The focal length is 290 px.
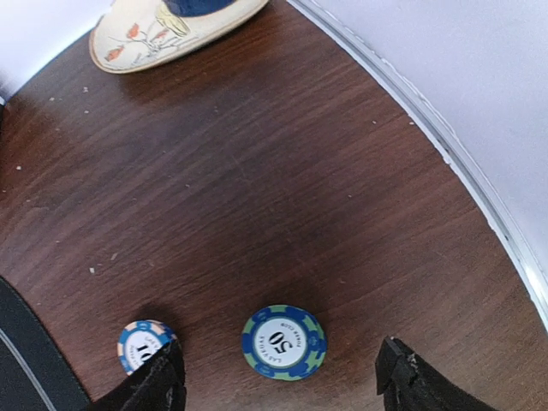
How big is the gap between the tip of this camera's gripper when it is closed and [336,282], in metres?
0.071

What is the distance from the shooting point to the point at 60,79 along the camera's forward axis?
0.256 meters

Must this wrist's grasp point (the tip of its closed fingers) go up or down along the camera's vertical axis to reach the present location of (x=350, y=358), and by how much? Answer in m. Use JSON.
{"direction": "down", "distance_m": 0.030}

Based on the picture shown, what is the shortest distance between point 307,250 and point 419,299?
7.1cm

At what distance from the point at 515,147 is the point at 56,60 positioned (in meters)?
0.503

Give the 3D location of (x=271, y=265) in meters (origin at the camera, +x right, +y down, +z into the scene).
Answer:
(-0.004, 0.035, 0.162)

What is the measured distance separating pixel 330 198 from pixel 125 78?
8.60 inches

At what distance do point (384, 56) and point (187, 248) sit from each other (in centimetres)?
25.1

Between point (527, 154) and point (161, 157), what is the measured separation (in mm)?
266

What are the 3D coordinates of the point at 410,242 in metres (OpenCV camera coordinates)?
(0.077, 0.023, 0.156)

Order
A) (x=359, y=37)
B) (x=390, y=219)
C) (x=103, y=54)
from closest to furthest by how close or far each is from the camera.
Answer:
1. (x=390, y=219)
2. (x=103, y=54)
3. (x=359, y=37)

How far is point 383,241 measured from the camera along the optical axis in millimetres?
158

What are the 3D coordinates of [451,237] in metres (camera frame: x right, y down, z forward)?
(0.104, 0.020, 0.153)

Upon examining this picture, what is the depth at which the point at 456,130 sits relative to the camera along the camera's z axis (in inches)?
8.56

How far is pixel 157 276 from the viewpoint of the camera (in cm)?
16.8

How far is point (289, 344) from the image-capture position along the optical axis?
5.31 inches

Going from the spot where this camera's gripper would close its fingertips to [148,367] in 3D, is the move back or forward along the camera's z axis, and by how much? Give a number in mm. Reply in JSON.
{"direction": "back", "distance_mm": 21}

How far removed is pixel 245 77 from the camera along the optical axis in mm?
209

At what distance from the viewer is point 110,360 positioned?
0.503 ft

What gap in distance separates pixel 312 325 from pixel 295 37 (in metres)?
0.218

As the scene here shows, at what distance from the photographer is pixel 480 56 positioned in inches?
5.92

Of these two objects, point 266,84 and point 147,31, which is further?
point 147,31

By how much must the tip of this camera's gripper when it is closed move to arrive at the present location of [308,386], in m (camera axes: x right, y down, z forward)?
(0.015, 0.046, 0.046)

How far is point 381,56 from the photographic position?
0.257 meters

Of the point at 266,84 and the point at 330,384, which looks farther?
the point at 266,84

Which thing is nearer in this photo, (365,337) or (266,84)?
(365,337)

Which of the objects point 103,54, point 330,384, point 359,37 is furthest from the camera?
point 359,37
